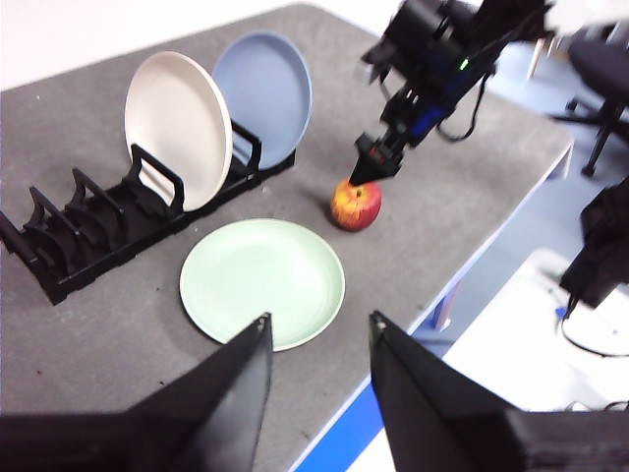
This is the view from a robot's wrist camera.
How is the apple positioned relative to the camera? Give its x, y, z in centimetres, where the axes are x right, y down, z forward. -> (4.7, -4.3, 61.6)
